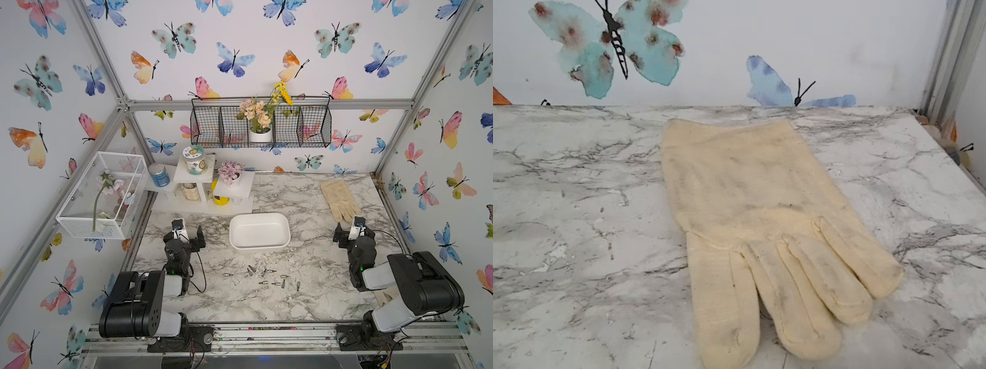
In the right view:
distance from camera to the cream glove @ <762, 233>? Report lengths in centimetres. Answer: 26.6
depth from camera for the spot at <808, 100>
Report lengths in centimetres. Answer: 46.8
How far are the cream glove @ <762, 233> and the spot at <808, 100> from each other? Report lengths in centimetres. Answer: 24.5
